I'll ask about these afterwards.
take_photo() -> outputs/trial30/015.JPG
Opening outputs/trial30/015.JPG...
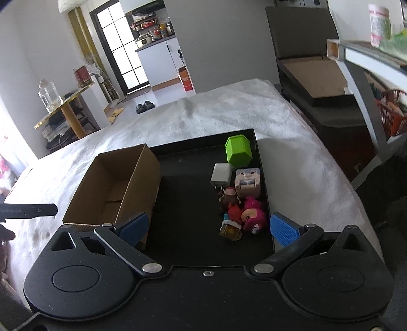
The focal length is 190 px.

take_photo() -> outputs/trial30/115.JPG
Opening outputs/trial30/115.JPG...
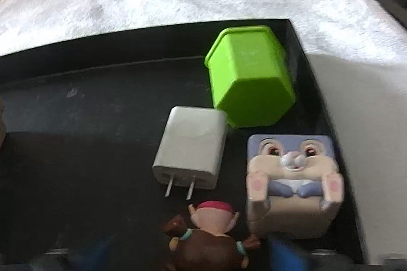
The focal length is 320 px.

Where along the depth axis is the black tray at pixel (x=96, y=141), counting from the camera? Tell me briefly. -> Maybe 20.2 cm.
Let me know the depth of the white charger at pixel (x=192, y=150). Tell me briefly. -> Roughly 16.7 cm.
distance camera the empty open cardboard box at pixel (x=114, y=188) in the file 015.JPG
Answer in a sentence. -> Its depth is about 40.4 cm.
